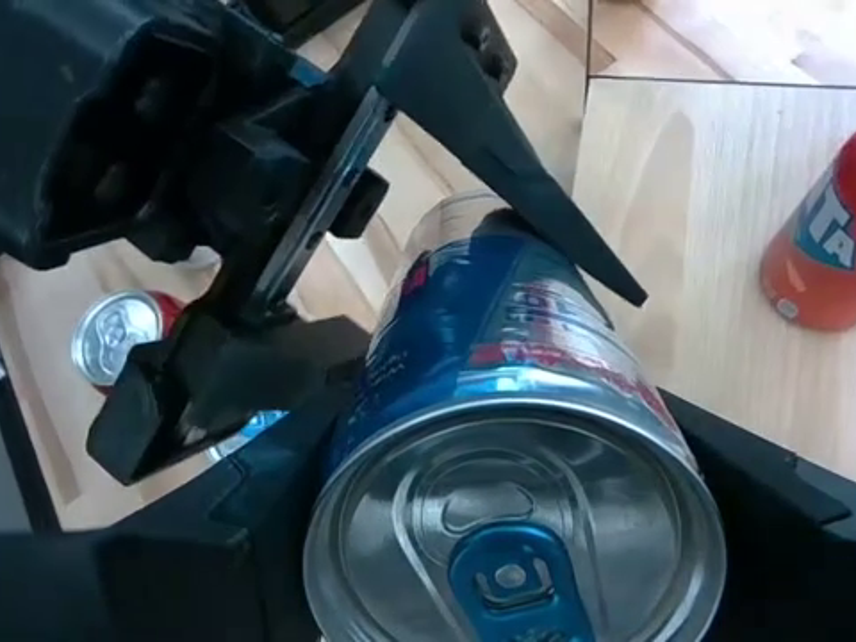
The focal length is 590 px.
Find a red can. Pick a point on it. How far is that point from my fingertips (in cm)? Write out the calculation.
Where the fingertips would meet: pixel (505, 419), depth ≈ 10.9 cm
Red can: pixel (131, 318), depth ≈ 32.3 cm
Ahead = object depth - fingertip depth = 32.3 - 10.9 = 21.4 cm
Right of the fingertips ≈ -18.7 cm
Down from the fingertips ≈ -1.9 cm
Straight-line distance = sqrt(ahead^2 + right^2 + down^2) = sqrt(21.4^2 + (-18.7)^2 + (-1.9)^2) = 28.5 cm
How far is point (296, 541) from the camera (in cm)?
7.1
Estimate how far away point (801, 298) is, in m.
0.29
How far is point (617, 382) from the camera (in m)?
0.07
